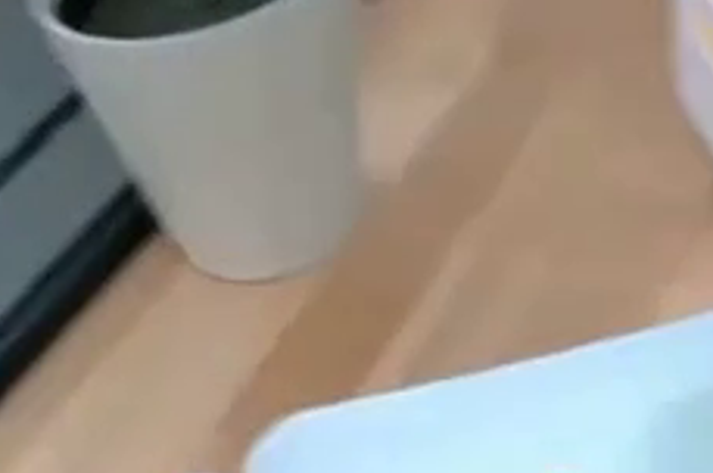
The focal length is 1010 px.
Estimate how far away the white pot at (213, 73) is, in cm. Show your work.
True size: about 11.5 cm
Edges: (74, 78), (357, 75)
Size in the image = sqrt((357 - 74)^2 + (78 - 75)^2) = 283 px
Distance = focal length * true size / size in the image = 1010 * 11.5 / 283 = 41.0 cm
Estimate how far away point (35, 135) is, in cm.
218.5
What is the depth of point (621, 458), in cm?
33.9
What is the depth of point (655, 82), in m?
0.515
